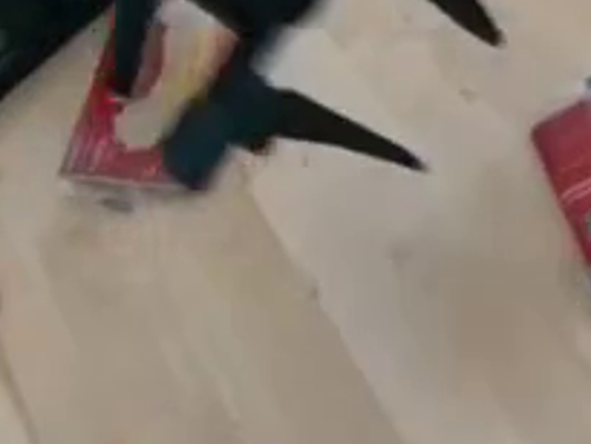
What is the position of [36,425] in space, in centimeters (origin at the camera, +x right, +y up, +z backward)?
(-15.2, -12.2, -56.1)

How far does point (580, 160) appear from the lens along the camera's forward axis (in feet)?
1.486

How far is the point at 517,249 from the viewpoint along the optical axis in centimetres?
46.1

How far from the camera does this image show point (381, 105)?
1.776 feet

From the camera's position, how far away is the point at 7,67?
697mm

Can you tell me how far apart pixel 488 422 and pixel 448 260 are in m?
0.090

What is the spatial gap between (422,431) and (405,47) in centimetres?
22.9

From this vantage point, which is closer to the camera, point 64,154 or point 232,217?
point 232,217

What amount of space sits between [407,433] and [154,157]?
247 millimetres

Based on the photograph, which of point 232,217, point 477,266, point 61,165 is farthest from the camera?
point 61,165

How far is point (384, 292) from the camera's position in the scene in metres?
0.487

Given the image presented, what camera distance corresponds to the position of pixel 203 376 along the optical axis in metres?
0.518

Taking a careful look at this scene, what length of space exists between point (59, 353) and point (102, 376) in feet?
0.130

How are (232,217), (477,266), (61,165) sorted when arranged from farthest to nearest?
1. (61,165)
2. (232,217)
3. (477,266)

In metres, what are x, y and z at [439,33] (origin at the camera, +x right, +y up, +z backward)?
(0.084, 0.108, -0.545)

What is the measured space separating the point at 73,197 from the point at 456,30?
269 millimetres

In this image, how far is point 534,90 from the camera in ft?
1.628

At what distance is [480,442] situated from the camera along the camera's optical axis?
426mm

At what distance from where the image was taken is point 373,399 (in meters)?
0.463

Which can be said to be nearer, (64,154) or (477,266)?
(477,266)

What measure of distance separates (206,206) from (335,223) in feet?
0.301

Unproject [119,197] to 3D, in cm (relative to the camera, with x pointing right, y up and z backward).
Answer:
(-10.9, 1.4, -61.0)
